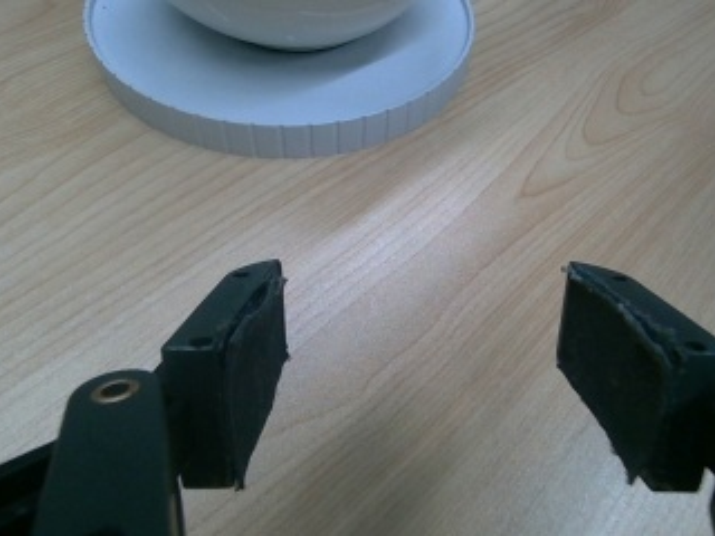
> Between the surface at (x=12, y=450) and the surface at (x=360, y=253), what's the distance?
(A) 10.9 cm
(B) 5.1 cm
(A)
> Give me the depth of the surface at (x=401, y=463).
(A) 33.9 cm
(B) 12.7 cm
(C) 20.8 cm
(B)
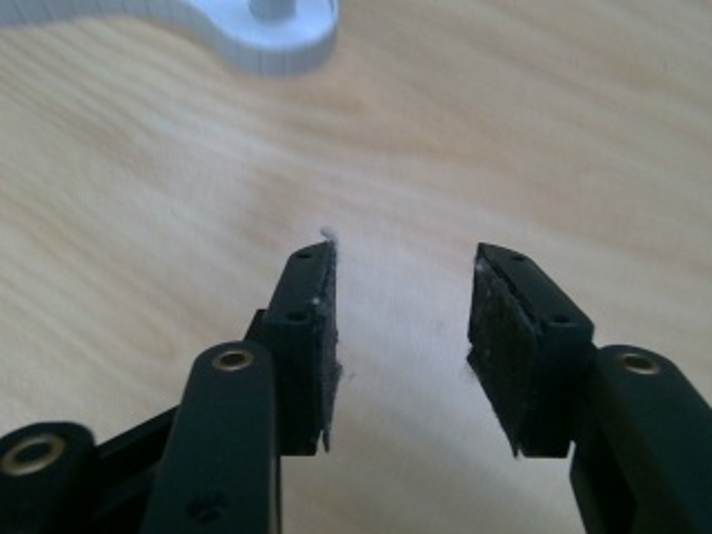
> Between the surface at (x=14, y=401) and the surface at (x=572, y=319), what's the distance?
(A) 7.3 cm
(B) 15.6 cm
(B)
> Give me the depth of the surface at (x=572, y=319).
(A) 2.0 cm
(B) 7.3 cm
(C) 3.8 cm
(B)
